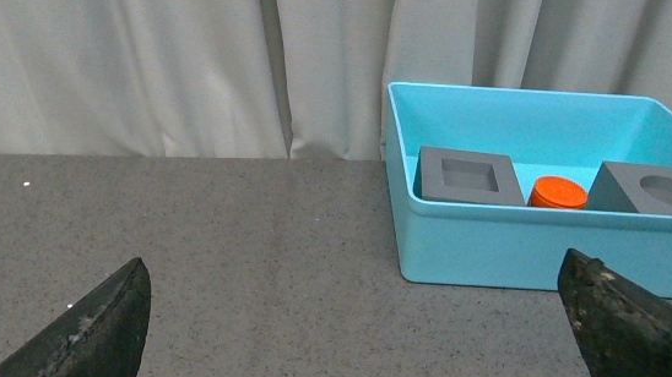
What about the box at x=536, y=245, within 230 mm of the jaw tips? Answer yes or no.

No

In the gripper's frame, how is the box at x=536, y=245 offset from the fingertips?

Right 190 mm, then down 189 mm, then forward 252 mm

